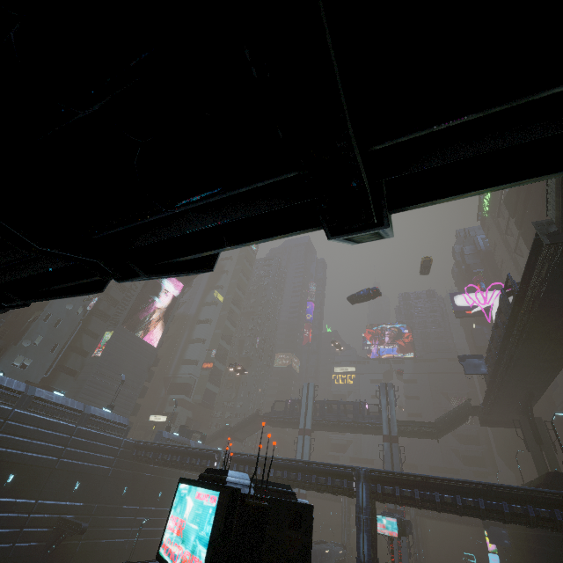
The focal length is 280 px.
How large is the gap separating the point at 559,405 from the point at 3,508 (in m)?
79.7

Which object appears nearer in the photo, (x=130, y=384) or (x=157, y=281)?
(x=130, y=384)

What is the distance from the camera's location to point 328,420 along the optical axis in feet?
163

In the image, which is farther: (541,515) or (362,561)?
(362,561)

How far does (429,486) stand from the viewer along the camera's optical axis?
67.7 feet

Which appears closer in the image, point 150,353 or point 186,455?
point 186,455

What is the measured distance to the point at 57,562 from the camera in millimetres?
25531

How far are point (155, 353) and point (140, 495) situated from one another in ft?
73.7

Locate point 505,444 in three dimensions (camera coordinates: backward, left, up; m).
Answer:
(-79.12, -62.93, -45.87)

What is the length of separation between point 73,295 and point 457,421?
54586 mm

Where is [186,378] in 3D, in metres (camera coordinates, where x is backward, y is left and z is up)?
(-70.50, 23.90, -24.34)

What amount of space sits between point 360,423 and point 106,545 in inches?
1434

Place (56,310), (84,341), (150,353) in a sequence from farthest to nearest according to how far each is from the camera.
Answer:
1. (150,353)
2. (84,341)
3. (56,310)

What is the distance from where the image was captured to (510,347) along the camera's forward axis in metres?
26.7

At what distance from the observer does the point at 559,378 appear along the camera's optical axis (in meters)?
50.4

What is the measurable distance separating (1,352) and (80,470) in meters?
18.3

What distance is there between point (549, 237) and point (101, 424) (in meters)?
42.2

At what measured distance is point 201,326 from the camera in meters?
78.8

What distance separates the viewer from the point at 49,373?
37.5 m

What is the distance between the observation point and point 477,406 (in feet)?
139

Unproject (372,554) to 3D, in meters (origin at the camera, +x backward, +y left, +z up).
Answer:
(-21.64, -7.00, -21.00)

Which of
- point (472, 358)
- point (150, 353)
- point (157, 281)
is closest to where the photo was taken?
point (472, 358)

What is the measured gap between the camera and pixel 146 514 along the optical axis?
33.6m
